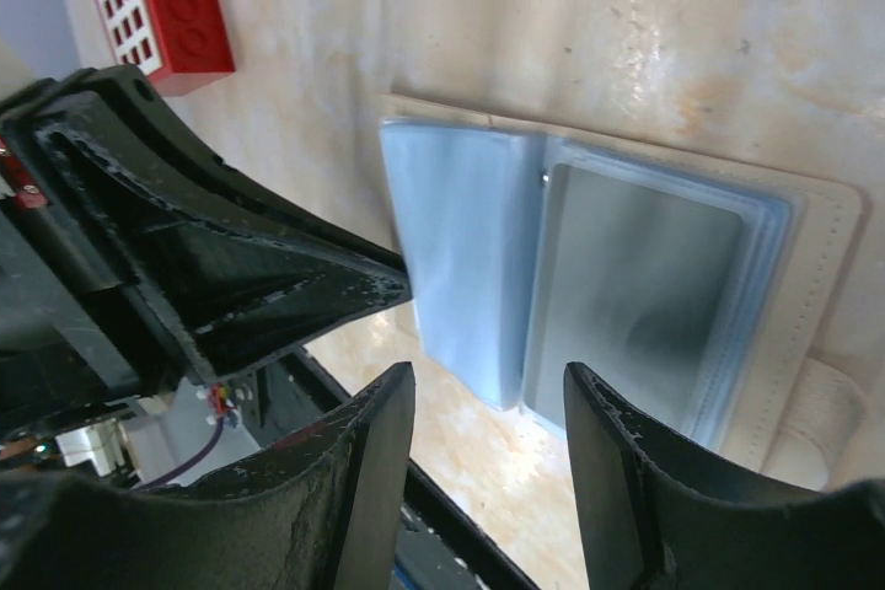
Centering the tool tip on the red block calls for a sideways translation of 162 millimetres left.
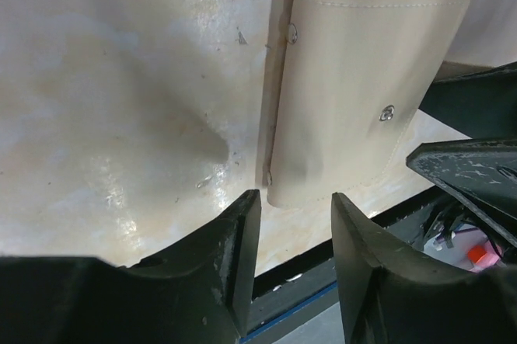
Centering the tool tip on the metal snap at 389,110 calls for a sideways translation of 44 millimetres right.
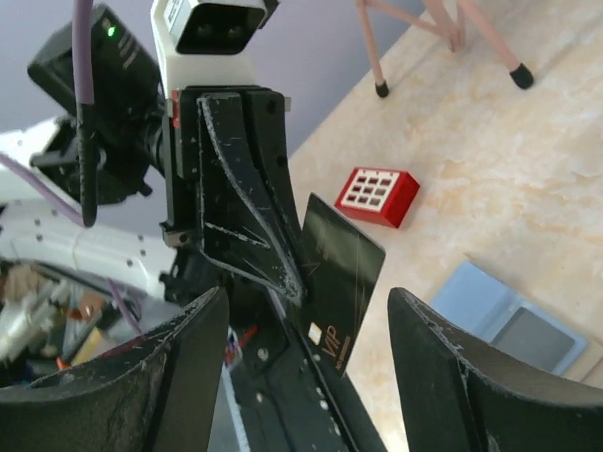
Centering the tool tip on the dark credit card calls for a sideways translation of 16 millimetres right.
